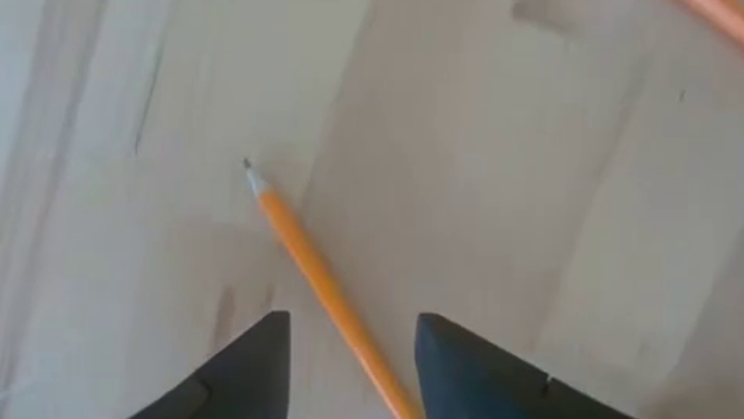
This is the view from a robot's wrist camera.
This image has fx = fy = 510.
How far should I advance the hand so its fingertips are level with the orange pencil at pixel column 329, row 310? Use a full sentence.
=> Looking down the gripper's axis, the fingertips are behind the orange pencil at pixel column 329, row 310 by 6.0 cm.
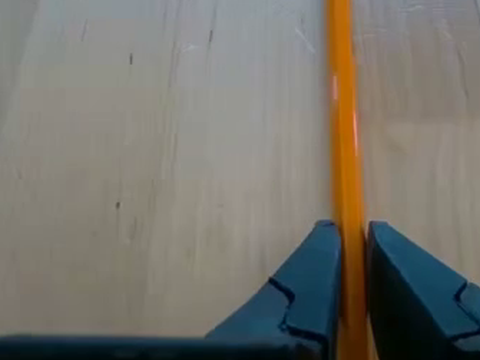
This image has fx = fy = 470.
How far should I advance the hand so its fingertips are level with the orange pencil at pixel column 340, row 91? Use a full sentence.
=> Looking down the gripper's axis, the fingertips are behind the orange pencil at pixel column 340, row 91 by 1.3 cm.
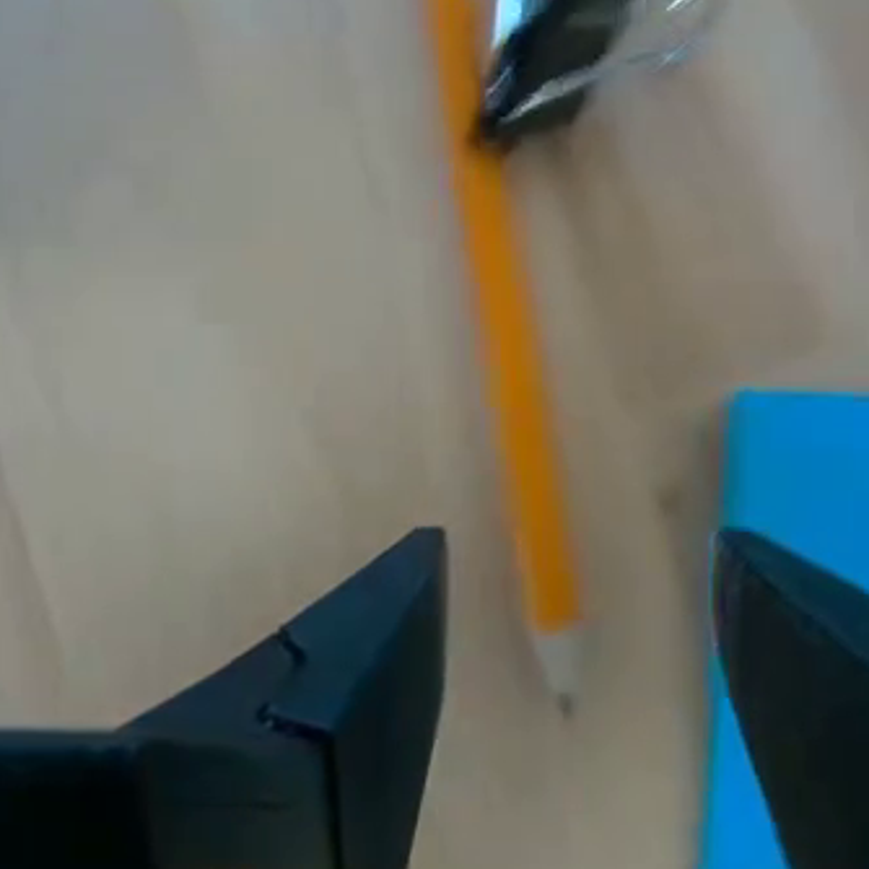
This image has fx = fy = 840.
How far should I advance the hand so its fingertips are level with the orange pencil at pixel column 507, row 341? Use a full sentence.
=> Looking down the gripper's axis, the fingertips are behind the orange pencil at pixel column 507, row 341 by 3.3 cm.
